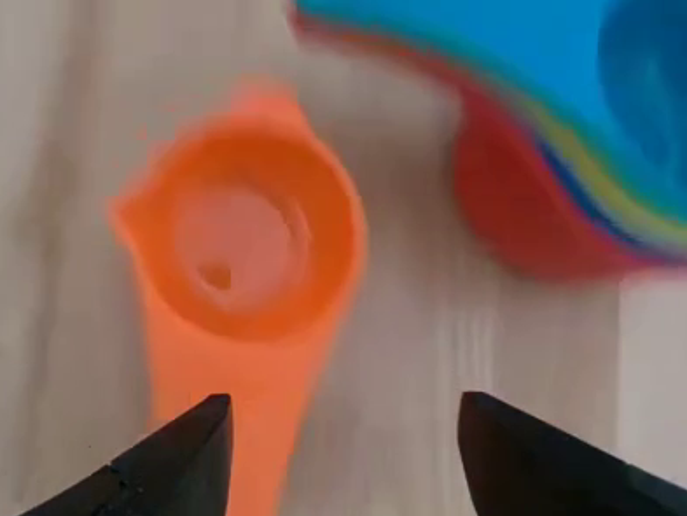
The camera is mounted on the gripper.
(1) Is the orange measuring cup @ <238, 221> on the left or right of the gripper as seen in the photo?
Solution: Left!
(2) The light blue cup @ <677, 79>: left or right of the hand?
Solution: Right, I think.
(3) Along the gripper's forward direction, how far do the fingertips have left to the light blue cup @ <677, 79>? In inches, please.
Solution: The light blue cup @ <677, 79> is 2.9 in ahead.
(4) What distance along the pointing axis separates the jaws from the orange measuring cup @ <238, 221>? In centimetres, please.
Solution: About 6.8 cm along the axis.
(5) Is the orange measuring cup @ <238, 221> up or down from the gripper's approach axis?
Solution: For pointing at the orange measuring cup @ <238, 221>, the required vertical shift in the tool frame is up.
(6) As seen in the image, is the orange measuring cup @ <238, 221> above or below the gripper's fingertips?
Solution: The orange measuring cup @ <238, 221> appears above the gripper's fingertips in the image.
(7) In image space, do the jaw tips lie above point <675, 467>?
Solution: Yes.
